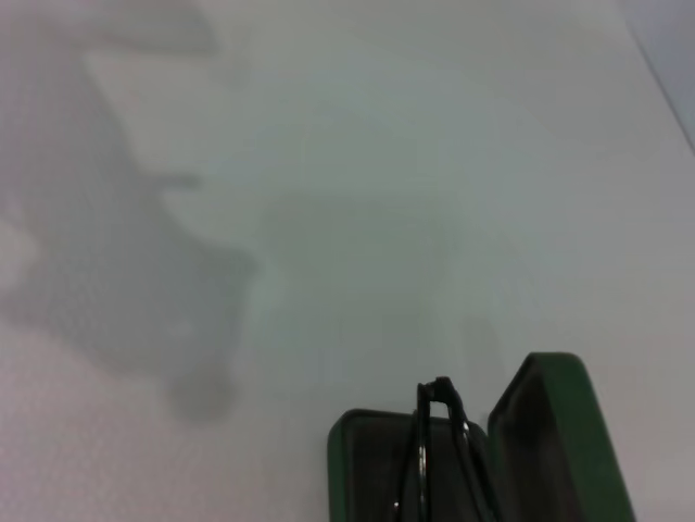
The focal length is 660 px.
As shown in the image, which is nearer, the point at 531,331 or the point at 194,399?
the point at 194,399

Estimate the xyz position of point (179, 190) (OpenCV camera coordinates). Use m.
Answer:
(-0.075, -0.031, 0.282)

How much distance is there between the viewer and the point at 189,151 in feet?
0.969

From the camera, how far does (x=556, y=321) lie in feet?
1.081

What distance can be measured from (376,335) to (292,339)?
38 mm

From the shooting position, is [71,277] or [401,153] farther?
[401,153]

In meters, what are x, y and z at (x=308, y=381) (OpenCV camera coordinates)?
(-0.018, 0.046, 0.255)

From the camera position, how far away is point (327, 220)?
306 millimetres

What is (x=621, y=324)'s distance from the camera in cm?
34.6

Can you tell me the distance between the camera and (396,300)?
0.296 m

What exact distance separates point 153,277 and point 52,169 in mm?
61

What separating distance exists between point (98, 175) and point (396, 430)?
157 mm

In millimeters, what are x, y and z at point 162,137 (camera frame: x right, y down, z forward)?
(-86, -56, 294)

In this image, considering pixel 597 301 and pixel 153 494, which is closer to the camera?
pixel 153 494

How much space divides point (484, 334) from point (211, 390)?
13.2 centimetres

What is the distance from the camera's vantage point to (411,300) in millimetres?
299

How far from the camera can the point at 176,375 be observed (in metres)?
0.235

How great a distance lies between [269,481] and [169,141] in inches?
6.08

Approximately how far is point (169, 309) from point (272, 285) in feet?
0.144

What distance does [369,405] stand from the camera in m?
0.260

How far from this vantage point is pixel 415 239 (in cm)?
32.3
